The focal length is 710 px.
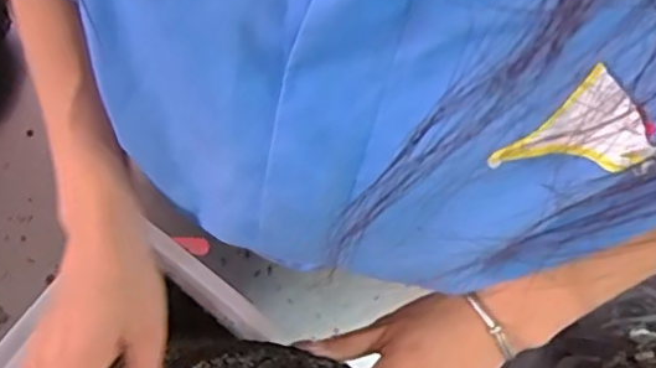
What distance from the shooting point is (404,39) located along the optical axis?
267 mm

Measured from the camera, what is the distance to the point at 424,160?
300mm

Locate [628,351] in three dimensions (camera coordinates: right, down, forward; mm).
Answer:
(286, 162, 739)

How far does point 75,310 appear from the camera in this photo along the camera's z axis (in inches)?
15.27

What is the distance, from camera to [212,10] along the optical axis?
28.0 cm

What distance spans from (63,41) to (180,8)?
173 millimetres

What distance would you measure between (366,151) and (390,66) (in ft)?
0.13

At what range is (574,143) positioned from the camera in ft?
0.91

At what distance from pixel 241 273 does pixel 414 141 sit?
574 mm

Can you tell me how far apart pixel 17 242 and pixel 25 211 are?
0.04m

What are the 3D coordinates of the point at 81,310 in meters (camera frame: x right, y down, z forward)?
(-0.142, 0.072, 0.389)

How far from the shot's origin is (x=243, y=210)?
355mm

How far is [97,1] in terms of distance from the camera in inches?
13.05

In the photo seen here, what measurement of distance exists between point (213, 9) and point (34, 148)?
64.0 cm

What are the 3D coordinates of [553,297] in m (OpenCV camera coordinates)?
(0.135, 0.069, 0.459)

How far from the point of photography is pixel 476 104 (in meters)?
0.28

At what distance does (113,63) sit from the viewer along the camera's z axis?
35.3 cm
